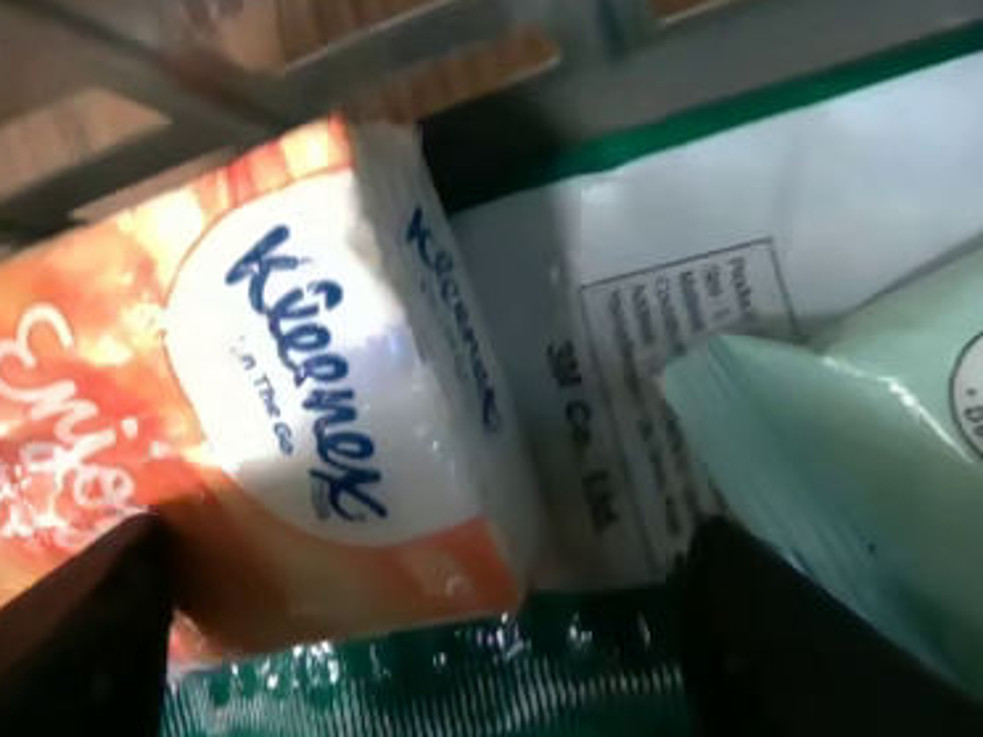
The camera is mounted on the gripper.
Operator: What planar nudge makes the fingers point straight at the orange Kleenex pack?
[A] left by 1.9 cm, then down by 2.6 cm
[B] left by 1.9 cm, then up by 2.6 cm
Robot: [B] left by 1.9 cm, then up by 2.6 cm
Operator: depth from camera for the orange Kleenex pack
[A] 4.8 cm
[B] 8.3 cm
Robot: [B] 8.3 cm
